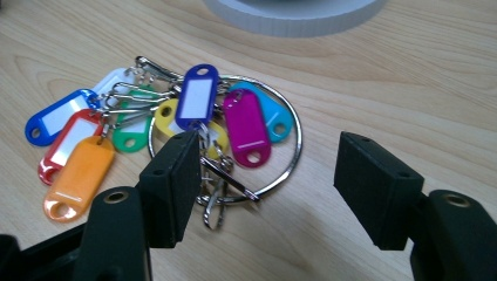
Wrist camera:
- If the magenta tag at 245,125 were knocked directly away from the blue key tag at 46,124, would it slide toward the right or left edge of the picture?
- right
- Picture this frame reflected across its horizontal center line. On which side of the blue key tag at 46,124, right or left, does the magenta tag at 245,125 land?
- right
